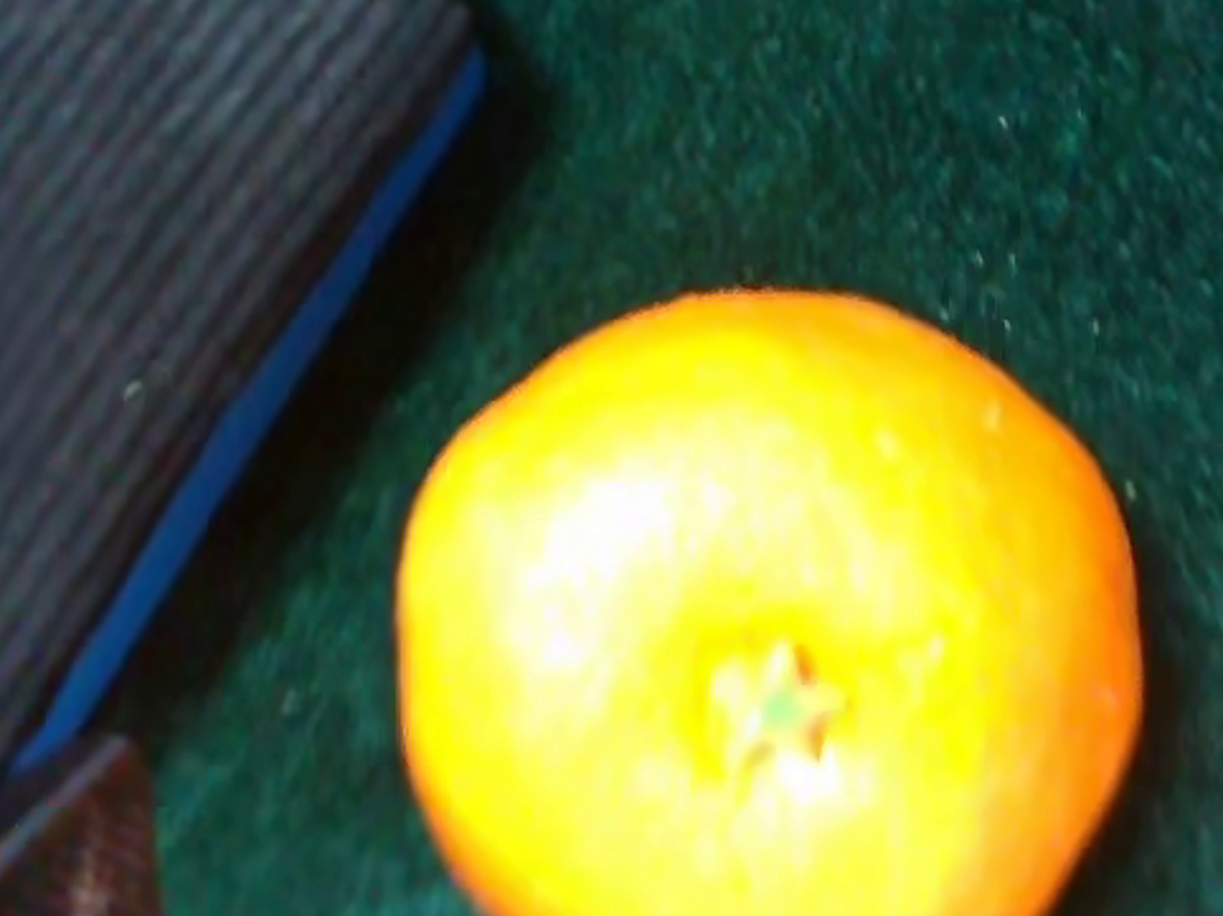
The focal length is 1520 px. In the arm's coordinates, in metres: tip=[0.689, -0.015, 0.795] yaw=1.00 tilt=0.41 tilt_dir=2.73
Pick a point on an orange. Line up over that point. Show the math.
Orange: pixel (770, 655)
Where the gripper would land: (752, 809)
Gap right in the image ≈ 0.002 m
Gap up in the image ≈ 0.014 m
Image right, in the arm's axes = (cos(yaw), sin(yaw)) = (cos(1.00), sin(1.00)) = (0.540, 0.841)
Image up, in the arm's axes = (-sin(yaw), cos(yaw)) = (-0.841, 0.540)
Move = gap right · image right + gap up · image up = 0.002 · (0.540, 0.841) + 0.014 · (-0.841, 0.540) = (-0.011, 0.009) m
New position = tip + move = (0.689, -0.015) + (-0.011, 0.009) = (0.678, -0.006) m
Distance to move = √((-0.011)² + 0.009²) = 0.014 m
Lined up before the move (within 0.02 m)? 0.014 < 0.02, so yes
